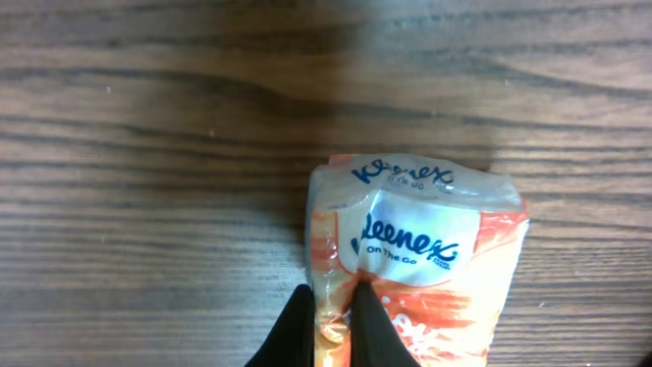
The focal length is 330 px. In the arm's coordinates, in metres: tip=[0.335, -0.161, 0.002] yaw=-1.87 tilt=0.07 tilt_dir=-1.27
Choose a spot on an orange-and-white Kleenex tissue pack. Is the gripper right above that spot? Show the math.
Orange-and-white Kleenex tissue pack: pixel (418, 228)
Going straight down, the gripper lands at: (323, 301)
Error right in the image ≈ 0.023 m
Error up in the image ≈ 0.027 m
Image right, in the arm's axes = (cos(yaw), sin(yaw)) = (cos(-1.87), sin(-1.87)) = (-0.295, -0.956)
Image up, in the arm's axes = (-sin(yaw), cos(yaw)) = (0.956, -0.295)
Move = error right × image right + error up × image up = 0.023 × (-0.295, -0.956) + 0.027 × (0.956, -0.295) = (0.019, -0.030) m
Goal = tip + move = (0.335, -0.161) + (0.019, -0.030) = (0.354, -0.191) m
Length of the move = √(0.019² + (-0.030)²) = 0.036 m
Lined up (within 0.02 m)? 0.036 ≥ 0.02, so no
